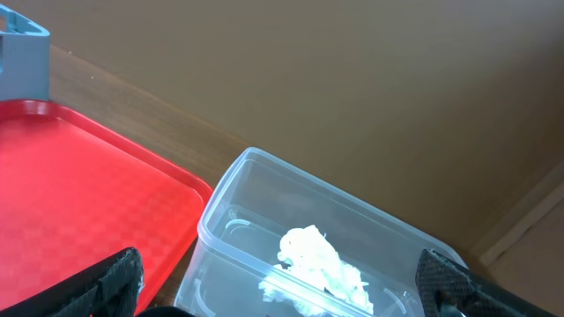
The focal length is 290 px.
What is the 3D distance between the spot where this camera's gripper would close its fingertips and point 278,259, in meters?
0.268

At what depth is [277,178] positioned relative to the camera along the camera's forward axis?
0.364 m

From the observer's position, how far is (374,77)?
1.750 feet

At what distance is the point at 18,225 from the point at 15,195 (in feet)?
0.133

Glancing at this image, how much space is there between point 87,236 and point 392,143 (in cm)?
52.8

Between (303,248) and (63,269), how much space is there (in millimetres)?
233

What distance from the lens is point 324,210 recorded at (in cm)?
37.3

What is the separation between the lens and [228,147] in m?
0.557

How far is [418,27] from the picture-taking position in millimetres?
489

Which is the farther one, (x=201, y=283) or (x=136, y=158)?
(x=136, y=158)

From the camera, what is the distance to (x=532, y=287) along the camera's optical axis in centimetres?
52.5

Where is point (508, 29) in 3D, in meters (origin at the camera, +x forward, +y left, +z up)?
(0.475, -0.386, 0.215)

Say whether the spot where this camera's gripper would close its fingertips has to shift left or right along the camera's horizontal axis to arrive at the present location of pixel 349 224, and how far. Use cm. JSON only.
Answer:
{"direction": "right", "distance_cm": 9.2}

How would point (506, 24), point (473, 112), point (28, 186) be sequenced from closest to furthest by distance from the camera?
point (28, 186) < point (506, 24) < point (473, 112)

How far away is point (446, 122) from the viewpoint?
551 mm

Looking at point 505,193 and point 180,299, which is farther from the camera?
point 505,193

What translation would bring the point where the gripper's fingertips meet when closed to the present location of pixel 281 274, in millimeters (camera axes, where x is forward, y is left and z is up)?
(114, -2, -51)

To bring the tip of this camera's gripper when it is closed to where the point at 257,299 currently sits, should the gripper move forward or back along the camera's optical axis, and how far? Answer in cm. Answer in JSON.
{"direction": "forward", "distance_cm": 19.5}

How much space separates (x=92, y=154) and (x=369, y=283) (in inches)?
15.74

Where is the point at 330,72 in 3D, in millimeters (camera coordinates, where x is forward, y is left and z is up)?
(539, -97, 160)

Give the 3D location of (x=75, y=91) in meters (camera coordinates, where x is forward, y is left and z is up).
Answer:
(0.475, 0.342, 0.111)

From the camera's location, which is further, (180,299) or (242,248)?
(242,248)

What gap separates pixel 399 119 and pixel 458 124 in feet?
0.368

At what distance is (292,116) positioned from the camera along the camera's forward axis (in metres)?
0.585

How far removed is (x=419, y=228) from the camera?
2.150ft

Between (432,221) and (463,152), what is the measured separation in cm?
17.3

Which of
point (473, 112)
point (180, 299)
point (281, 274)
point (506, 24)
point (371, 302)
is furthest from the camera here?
point (473, 112)
